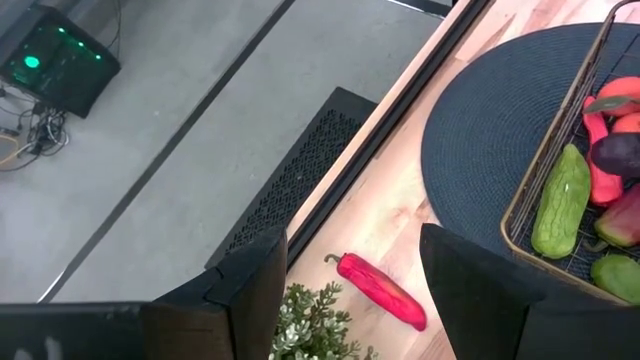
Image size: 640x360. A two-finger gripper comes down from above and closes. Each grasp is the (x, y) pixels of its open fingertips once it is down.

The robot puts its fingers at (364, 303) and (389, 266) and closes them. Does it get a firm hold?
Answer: Yes

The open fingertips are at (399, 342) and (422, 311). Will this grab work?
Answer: No

